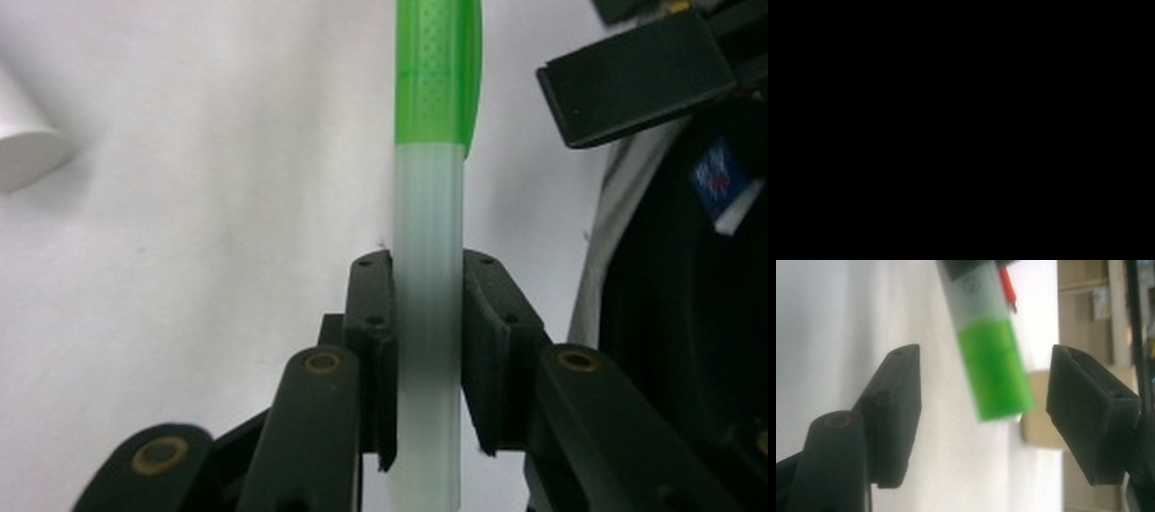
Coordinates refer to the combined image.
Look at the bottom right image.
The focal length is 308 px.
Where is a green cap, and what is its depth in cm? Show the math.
Pixel: (993, 369)
Edges: (982, 320), (1008, 416)
Size in pixels = √((1008 - 982)² + (416 - 320)²) = 99 px
Physical size ≈ 3.9 cm
Depth = focal length · physical size / size in pixels = 308 · 3.9 / 99 = 12.1 cm
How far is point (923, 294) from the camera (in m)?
0.193
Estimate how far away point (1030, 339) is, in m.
0.386
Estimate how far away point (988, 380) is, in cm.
12.1
